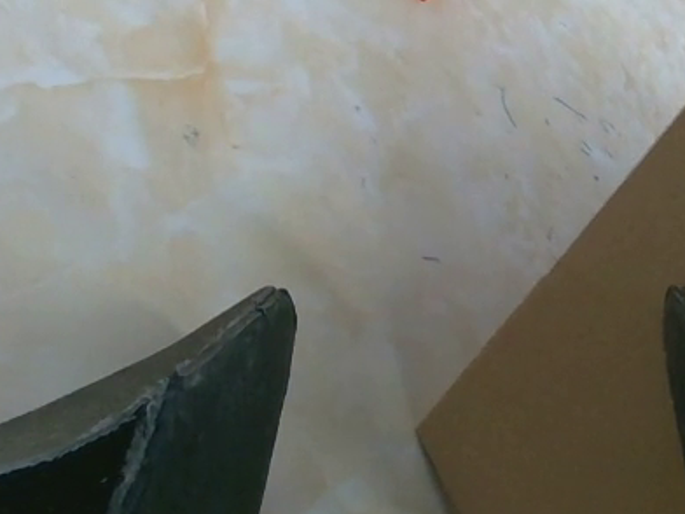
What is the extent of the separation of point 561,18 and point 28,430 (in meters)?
0.370

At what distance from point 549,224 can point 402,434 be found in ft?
0.412

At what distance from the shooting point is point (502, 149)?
0.295 metres

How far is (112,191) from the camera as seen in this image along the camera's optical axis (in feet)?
0.612

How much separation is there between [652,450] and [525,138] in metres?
0.186

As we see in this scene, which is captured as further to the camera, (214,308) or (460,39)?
(460,39)

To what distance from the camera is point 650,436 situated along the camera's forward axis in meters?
0.150

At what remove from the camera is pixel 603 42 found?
16.28 inches

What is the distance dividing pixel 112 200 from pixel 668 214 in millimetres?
125

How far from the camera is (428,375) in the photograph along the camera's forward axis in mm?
220

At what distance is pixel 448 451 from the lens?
0.199 metres

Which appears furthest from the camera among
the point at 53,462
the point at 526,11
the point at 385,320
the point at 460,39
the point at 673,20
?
the point at 673,20

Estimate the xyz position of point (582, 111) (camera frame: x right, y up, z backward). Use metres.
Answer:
(0.119, 0.072, -0.357)

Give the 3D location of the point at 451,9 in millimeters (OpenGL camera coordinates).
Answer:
(48, 108, -321)

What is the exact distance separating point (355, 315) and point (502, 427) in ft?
0.172

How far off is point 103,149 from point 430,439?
0.361ft

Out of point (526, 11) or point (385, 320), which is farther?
point (526, 11)

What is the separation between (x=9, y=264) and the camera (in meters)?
0.166

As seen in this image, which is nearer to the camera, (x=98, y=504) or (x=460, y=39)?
(x=98, y=504)

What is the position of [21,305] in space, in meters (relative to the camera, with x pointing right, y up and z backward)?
(-0.063, -0.009, -0.164)

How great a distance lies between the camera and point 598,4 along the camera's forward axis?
435 millimetres

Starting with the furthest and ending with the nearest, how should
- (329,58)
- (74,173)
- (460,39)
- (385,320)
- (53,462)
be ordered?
1. (460,39)
2. (329,58)
3. (385,320)
4. (74,173)
5. (53,462)

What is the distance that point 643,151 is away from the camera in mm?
380
